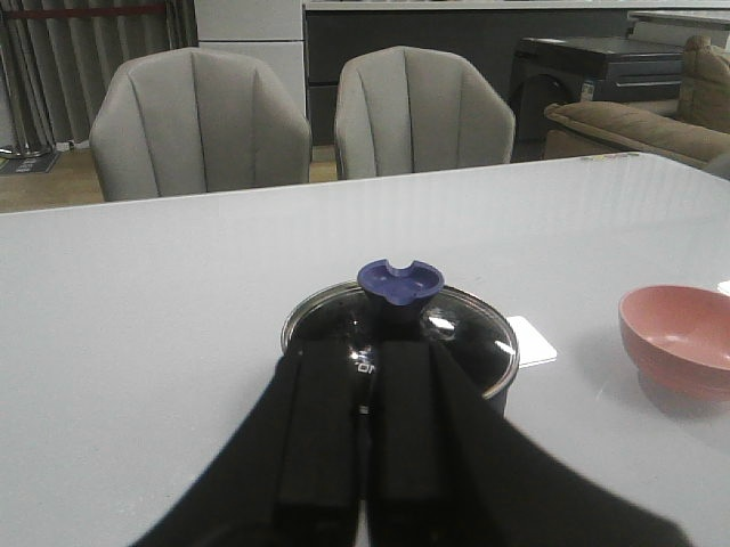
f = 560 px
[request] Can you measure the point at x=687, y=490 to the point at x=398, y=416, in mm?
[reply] Approximately 403mm.
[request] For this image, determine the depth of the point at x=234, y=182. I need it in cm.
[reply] Approximately 137.5cm.
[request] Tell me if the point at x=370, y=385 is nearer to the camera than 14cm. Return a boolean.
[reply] True
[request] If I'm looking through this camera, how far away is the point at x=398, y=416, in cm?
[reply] Approximately 9.1cm.
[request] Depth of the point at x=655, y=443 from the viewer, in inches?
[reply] Approximately 17.2in.
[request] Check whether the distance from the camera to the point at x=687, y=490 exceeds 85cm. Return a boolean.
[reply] False
